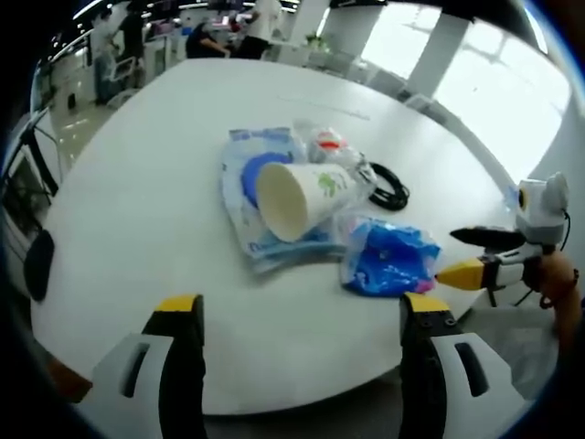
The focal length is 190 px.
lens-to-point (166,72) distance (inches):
18.2
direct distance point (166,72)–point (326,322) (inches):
35.5
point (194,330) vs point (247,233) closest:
point (194,330)
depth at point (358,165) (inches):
9.6
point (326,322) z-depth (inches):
6.4
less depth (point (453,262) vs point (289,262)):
point (289,262)
